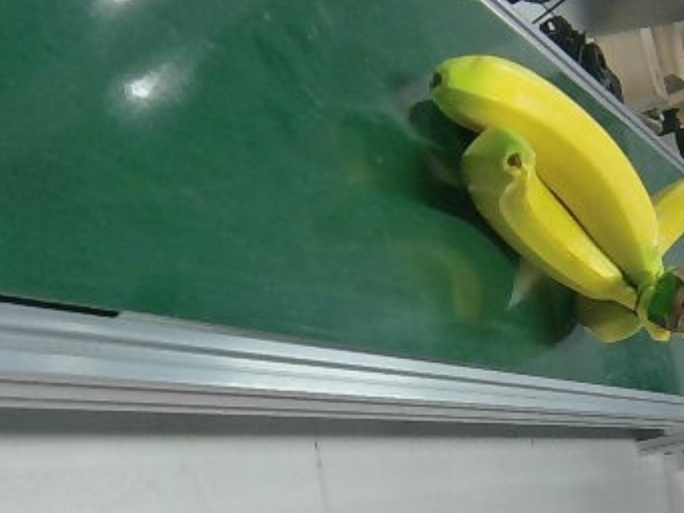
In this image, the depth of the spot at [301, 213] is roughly 38.0 cm.
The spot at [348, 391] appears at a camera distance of 37.2 cm.
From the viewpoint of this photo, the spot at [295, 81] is 40.4 cm away.
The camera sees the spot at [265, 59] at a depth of 38.9 cm.
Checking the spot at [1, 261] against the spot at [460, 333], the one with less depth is the spot at [1, 261].
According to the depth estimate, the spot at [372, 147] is 44.6 cm from the camera.
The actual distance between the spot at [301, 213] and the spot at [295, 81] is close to 6.2 cm.
